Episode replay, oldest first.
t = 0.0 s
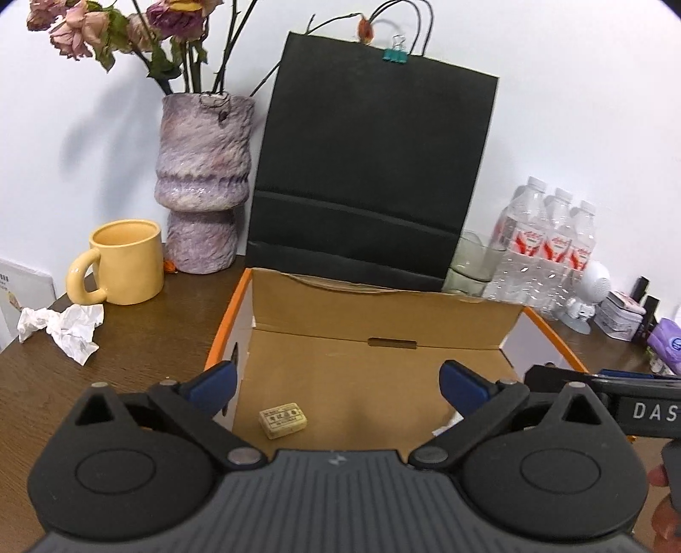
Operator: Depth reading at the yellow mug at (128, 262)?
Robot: Approx. 29.4 centimetres
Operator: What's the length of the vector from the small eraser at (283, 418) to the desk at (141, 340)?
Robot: Approx. 17.1 centimetres
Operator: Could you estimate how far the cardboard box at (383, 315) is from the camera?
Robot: Approx. 33.3 centimetres
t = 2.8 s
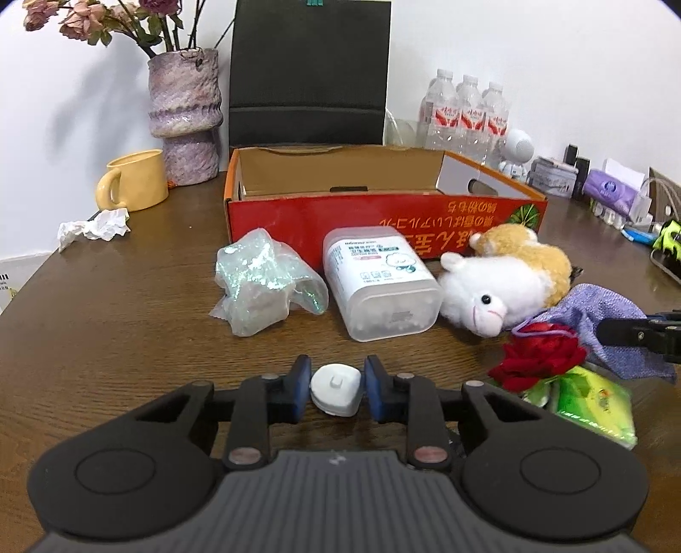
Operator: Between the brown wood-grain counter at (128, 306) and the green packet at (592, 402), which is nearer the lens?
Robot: The green packet
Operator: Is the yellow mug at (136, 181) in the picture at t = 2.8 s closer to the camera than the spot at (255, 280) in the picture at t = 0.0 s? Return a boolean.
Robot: False
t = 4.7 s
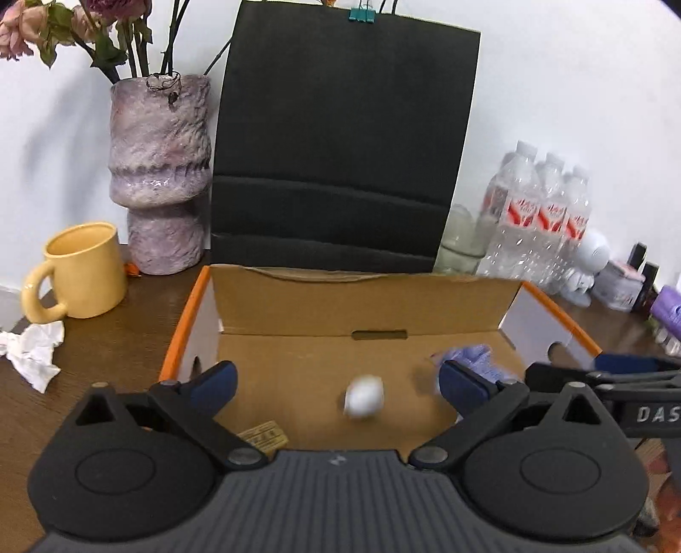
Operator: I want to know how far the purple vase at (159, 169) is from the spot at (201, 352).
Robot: Approx. 20.7 centimetres
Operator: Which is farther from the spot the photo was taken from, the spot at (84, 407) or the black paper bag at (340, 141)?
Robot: The black paper bag at (340, 141)
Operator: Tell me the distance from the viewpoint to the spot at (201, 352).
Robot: Approx. 20.7 centimetres
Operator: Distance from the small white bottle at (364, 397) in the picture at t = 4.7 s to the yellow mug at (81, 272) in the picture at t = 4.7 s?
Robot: Approx. 28.8 centimetres
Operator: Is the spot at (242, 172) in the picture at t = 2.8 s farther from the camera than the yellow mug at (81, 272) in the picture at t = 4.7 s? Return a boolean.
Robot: True
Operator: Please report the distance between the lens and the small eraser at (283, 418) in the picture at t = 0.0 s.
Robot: Approx. 22.2 centimetres
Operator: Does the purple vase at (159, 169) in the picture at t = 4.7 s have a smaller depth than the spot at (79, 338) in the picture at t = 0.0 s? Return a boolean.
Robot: False
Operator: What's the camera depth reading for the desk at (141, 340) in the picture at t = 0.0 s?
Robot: Approx. 27.3 centimetres
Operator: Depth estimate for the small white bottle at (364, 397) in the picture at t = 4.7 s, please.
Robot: Approx. 21.6 centimetres
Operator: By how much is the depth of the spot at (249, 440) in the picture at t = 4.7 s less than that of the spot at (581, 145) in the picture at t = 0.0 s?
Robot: 21.3 centimetres
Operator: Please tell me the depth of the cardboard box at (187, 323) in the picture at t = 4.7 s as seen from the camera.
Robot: Approx. 18.1 centimetres
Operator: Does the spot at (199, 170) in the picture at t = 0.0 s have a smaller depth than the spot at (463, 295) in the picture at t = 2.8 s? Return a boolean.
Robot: False
